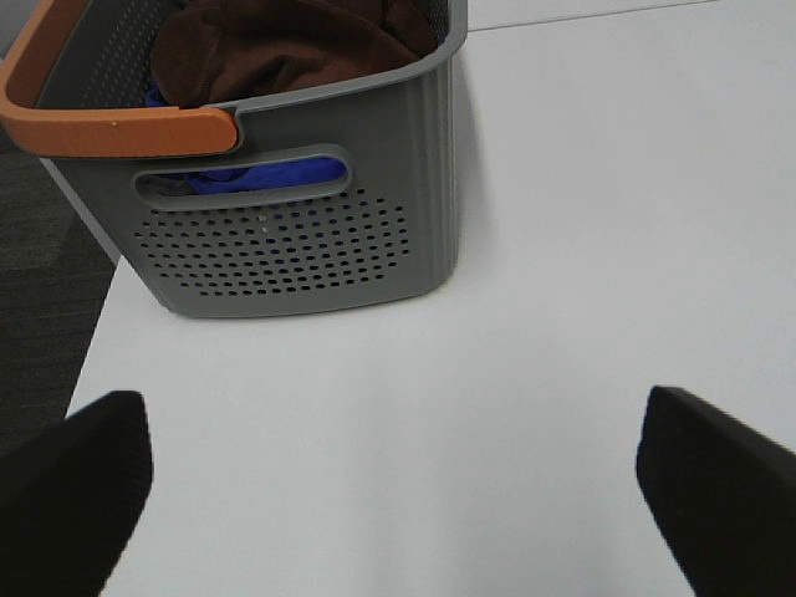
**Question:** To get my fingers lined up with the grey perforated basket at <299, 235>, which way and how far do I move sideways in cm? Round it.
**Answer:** left 6

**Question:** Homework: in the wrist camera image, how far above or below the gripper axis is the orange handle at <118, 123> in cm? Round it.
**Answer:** up 3

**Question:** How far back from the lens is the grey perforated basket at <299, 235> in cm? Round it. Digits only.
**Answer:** 38

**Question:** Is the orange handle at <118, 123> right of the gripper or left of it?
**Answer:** left

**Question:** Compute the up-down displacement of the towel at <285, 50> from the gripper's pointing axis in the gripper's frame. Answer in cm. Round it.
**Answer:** up 6

